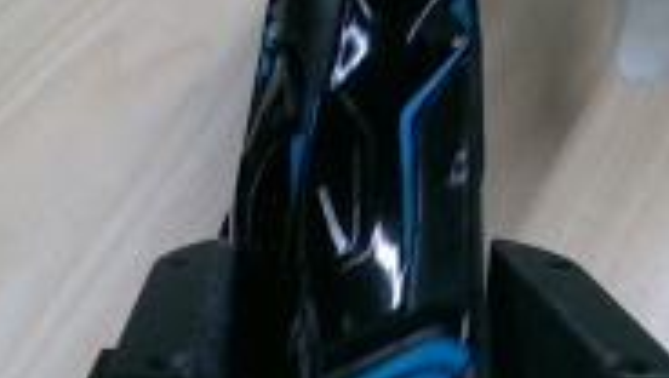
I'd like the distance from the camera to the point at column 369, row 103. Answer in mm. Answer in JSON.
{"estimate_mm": 89}
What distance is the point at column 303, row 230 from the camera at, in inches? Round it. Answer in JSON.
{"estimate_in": 3}
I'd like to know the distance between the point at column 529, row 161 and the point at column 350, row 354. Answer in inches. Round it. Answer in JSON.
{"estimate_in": 4}
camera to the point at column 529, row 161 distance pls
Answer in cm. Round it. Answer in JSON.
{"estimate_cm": 17}
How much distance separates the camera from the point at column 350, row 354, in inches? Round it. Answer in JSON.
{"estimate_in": 3}
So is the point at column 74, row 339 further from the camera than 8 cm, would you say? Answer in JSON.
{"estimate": true}
